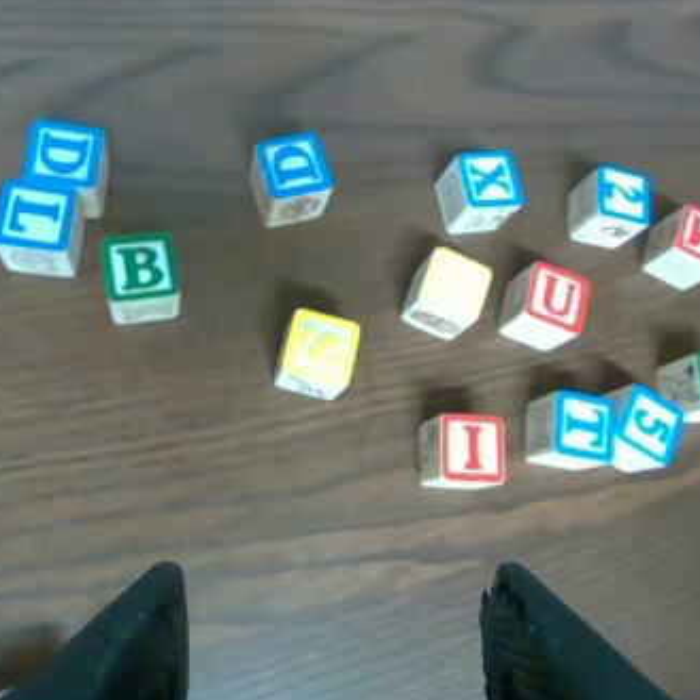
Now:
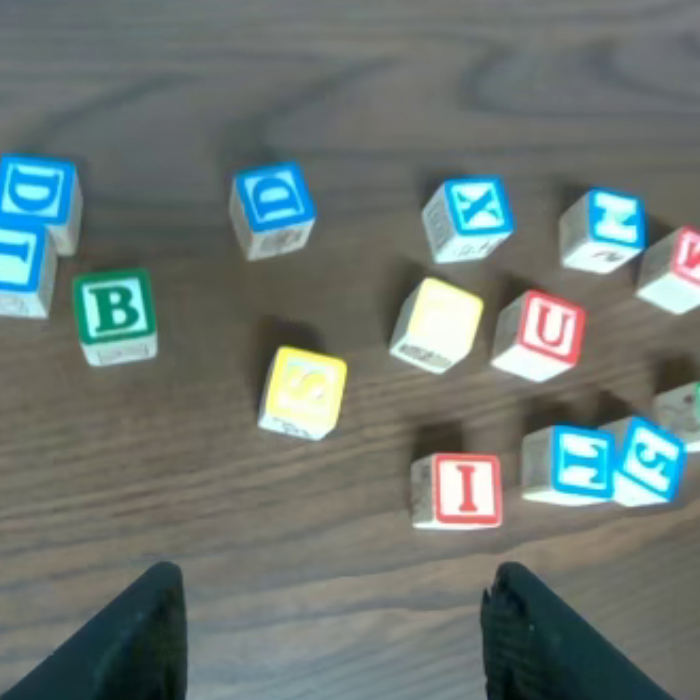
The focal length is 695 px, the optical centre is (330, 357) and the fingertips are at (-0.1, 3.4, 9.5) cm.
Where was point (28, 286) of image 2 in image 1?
[59, 245]
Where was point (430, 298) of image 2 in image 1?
[441, 267]
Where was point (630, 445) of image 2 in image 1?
[631, 412]
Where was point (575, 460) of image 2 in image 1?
[577, 424]
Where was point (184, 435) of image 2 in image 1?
[203, 391]
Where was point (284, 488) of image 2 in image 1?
[298, 444]
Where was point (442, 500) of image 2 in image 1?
[449, 458]
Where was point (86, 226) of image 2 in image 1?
[112, 191]
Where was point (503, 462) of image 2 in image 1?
[508, 426]
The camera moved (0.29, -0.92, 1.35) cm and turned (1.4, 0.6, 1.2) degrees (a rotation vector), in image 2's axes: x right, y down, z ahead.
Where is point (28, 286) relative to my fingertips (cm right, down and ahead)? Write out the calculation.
In image 1: (59, 245)
Lens distortion: small
With the camera's turn undone = (59, 245) rotated by (-1.4, -0.6, -1.2) degrees = (49, 268)
Shift in x = 49 − 28 = 21 px
Pixels from centre = 49 − 330 = -281 px
Depth = (focal length × move right − pixels from centre × move ahead) ÷ shift = (695 × 0.29 − (-281) × 1.35) ÷ 21 = (201.55 − (-379.35)) ÷ 21 = 580.9 ÷ 21 = 27.7 cm
Right of the camera = (x − centre x) × depth ÷ focal length = (28 − 330) × 27.7 ÷ 695 = -12.0 cm
Down from the camera = (y − centre y) × depth ÷ focal length = (286 − 357) × 27.7 ÷ 695 = -2.8 cm
From the fingertips = (right, down, depth) − fingertips = (-12.0, -2.8, 27.7) − (-0.1, 3.4, 9.5) = (-11.9, -6.2, 18.2) cm
If I closed now, would that point be between the fingertips? no
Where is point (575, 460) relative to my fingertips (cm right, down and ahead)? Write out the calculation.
In image 1: (577, 424)
Lens distortion: small
With the camera's turn undone = (577, 424) rotated by (-1.4, -0.6, -1.2) degrees = (571, 436)
Shift in y = 436 − 460 = -24 px
Pixels from centre = 436 − 357 = 79 px
Depth = (focal length × move down − pixels from centre × move ahead) ÷ shift = (695 × (-0.92) − 79 × 1.35) ÷ (-24) = (-639.4 − 106.65) ÷ (-24) = -746.05 ÷ (-24) = 31.1 cm
Right of the camera = (x − centre x) × depth ÷ focal length = (575 − 330) × 31.1 ÷ 695 = 11.0 cm
Down from the camera = (y − centre y) × depth ÷ focal length = (460 − 357) × 31.1 ÷ 695 = 4.6 cm
From the fingertips = (right, down, depth) − fingertips = (11.0, 4.6, 31.1) − (-0.1, 3.4, 9.5) = (11.1, 1.2, 21.6) cm
If I closed now, would that point be between the fingertips? no
